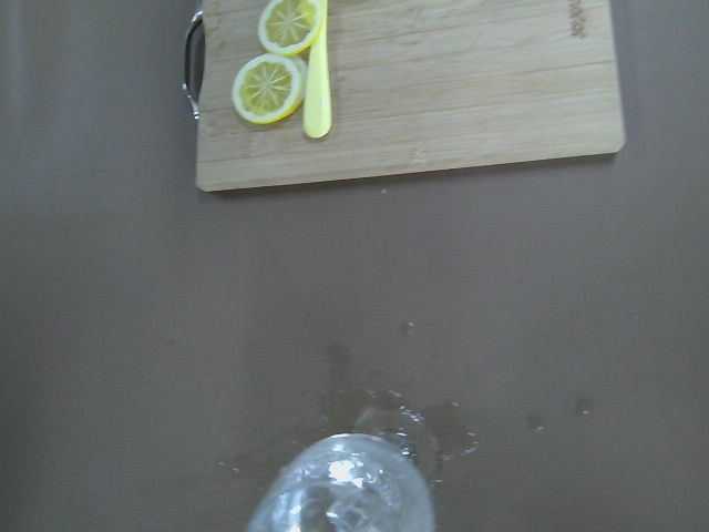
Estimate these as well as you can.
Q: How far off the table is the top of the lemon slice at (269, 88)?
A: 27 millimetres
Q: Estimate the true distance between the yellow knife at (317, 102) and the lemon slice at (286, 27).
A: 74 millimetres
